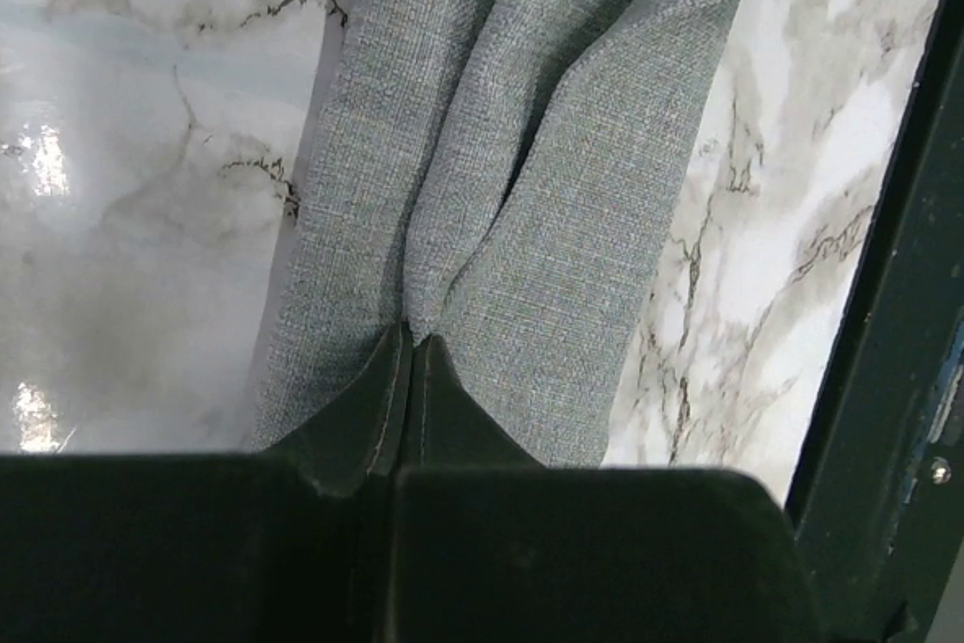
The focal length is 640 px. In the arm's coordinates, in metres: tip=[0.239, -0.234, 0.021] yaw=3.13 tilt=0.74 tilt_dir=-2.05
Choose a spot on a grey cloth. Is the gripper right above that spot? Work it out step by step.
Grey cloth: at (537, 224)
Spot straight below the gripper: (407, 338)
Gap right in the image ≈ 0.027 m
Gap up in the image ≈ 0.029 m
Image right, in the arm's axes = (cos(yaw), sin(yaw)) = (cos(3.13), sin(3.13)) = (-1.000, 0.012)
Image up, in the arm's axes = (-sin(yaw), cos(yaw)) = (-0.012, -1.000)
Move = gap right * image right + gap up * image up = 0.027 * (-1.000, 0.012) + 0.029 * (-0.012, -1.000) = (-0.027, -0.029) m
Target = tip + move = (0.239, -0.234) + (-0.027, -0.029) = (0.212, -0.263) m
Length of the move = sqrt((-0.027)^2 + (-0.029)^2) = 0.040 m
Lined up (within 0.02 m)? 0.040 >= 0.02, so no
